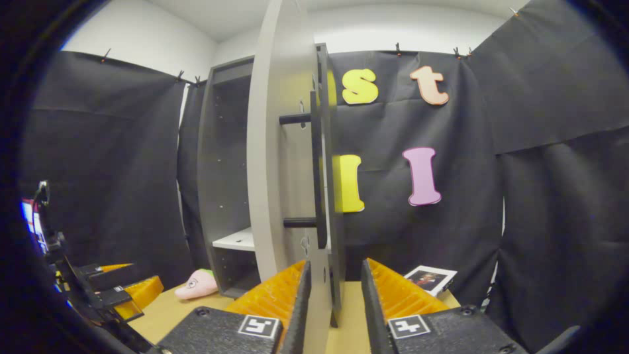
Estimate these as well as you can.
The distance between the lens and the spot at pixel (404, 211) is 786 millimeters.
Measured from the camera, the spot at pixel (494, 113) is 656 millimeters away.
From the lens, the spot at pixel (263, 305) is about 83 millimeters away.
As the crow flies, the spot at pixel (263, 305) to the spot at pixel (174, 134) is 1256 millimeters.
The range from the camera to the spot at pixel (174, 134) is 1007 millimeters.
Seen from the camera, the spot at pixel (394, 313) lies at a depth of 70 millimeters.
